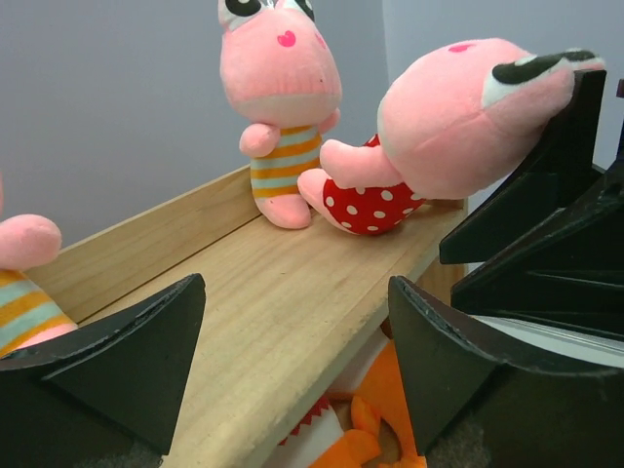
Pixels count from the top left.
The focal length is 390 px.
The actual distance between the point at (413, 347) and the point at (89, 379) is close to 84 mm.
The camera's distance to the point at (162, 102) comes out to 443 mm.
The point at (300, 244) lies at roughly 332 mm from the camera.
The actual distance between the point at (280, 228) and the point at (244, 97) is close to 122 mm.
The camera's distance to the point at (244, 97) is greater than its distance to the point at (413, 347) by 195 mm.
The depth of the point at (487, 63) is 198 mm.
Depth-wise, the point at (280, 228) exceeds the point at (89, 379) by 295 mm.
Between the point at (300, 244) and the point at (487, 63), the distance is 193 mm.
